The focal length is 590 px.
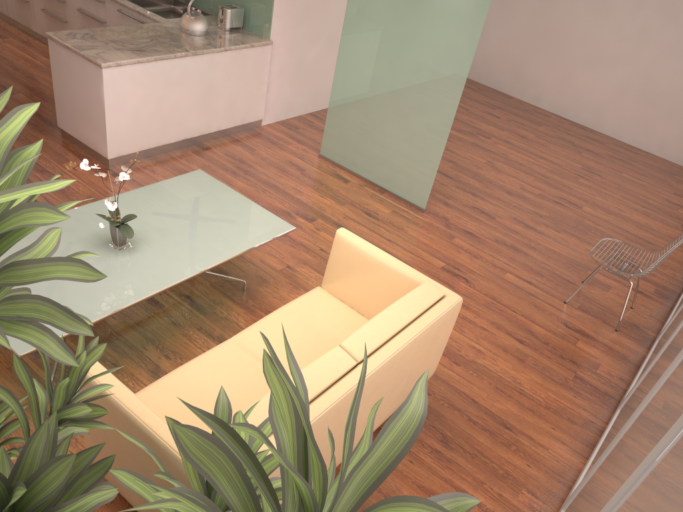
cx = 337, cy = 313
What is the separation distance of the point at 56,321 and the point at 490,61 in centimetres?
905

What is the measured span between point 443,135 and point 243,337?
9.68 ft

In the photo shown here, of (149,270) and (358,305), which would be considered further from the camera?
(358,305)

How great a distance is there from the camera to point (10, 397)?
68.2 inches

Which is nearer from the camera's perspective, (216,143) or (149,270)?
(149,270)

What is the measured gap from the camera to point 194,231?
11.9 ft

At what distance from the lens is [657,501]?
3.98 feet

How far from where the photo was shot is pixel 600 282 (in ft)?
17.1

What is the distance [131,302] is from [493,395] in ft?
7.54

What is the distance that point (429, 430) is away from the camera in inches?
137

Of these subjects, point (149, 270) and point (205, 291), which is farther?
point (205, 291)

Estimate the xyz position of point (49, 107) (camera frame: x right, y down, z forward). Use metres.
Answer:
(-2.84, -2.04, 5.81)

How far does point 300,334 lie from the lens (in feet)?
10.8

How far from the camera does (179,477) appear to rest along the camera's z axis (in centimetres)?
214

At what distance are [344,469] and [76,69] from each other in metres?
4.98

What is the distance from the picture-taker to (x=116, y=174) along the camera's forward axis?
5.06 m

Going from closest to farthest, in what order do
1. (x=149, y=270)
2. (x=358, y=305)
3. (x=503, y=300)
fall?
(x=149, y=270) < (x=358, y=305) < (x=503, y=300)

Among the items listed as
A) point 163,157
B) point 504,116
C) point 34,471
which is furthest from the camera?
point 504,116

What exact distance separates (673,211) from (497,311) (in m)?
3.61

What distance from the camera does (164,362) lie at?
351cm

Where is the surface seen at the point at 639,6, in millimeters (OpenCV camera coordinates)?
(3915, -3967, 7607)

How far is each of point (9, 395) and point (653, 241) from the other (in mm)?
6124

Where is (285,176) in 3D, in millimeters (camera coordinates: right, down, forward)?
(-490, -1308, 5626)
